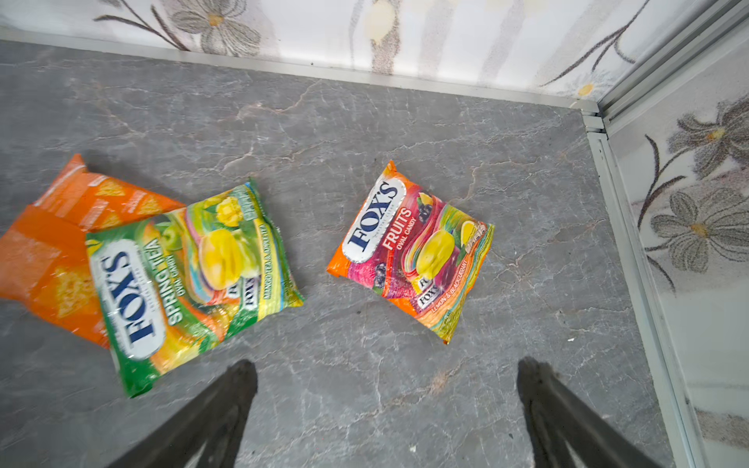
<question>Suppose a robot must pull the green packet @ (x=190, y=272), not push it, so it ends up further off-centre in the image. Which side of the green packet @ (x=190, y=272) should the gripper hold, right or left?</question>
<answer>left</answer>
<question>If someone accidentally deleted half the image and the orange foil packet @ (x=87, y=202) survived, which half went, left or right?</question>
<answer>right</answer>
